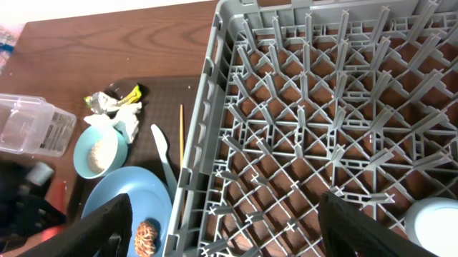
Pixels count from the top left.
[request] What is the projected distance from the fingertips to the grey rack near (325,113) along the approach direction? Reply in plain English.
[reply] I'd say 29.1 cm.
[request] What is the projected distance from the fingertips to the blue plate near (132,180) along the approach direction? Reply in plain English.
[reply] I'd say 29.9 cm.
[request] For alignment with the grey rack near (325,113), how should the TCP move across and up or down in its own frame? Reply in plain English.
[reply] Move the gripper 16.2 cm right and 6.8 cm down.
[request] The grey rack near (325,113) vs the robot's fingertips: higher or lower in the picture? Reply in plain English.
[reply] In the picture, the grey rack near (325,113) appears higher than the robot's fingertips.
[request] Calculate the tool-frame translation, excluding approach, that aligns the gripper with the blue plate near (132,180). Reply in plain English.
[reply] Shift 18.8 cm left and 21.6 cm down.
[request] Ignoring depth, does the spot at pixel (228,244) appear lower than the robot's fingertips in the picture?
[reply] Yes.
